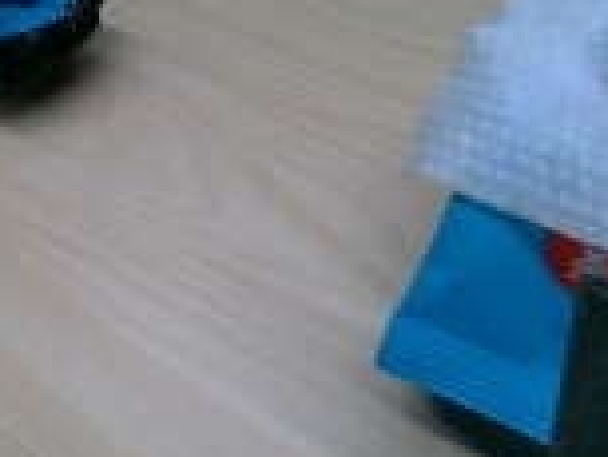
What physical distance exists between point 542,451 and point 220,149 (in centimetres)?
12.6

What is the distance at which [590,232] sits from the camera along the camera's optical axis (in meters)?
0.151

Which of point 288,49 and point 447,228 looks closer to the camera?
point 447,228

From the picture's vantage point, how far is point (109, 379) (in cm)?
19.0

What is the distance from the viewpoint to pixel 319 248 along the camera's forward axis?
8.91 inches

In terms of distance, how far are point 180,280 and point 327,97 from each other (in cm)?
9.3

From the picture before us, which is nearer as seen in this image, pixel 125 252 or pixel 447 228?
pixel 447 228

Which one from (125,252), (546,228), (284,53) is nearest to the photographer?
(546,228)

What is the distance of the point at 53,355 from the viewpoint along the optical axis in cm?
19.4

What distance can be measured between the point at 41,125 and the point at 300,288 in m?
0.106

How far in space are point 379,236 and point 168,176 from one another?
6.3 centimetres

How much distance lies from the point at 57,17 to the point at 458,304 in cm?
16.2

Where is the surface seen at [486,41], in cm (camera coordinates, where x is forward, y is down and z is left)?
(17.9, -3.7, -3.5)

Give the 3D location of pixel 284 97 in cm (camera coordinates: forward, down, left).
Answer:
(28.0, -4.2, 0.7)

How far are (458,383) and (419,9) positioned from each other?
19.1 centimetres

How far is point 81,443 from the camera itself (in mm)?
177

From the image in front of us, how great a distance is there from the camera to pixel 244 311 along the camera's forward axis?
0.682 ft

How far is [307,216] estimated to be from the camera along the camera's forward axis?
23.6 centimetres

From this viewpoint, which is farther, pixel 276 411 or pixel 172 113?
pixel 172 113

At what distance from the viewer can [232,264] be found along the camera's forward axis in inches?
8.68

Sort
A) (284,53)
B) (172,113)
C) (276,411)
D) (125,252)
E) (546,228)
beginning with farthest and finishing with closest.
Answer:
(284,53) → (172,113) → (125,252) → (276,411) → (546,228)

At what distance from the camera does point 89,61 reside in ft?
0.967

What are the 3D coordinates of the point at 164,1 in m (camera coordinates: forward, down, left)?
(0.329, -0.087, 0.054)
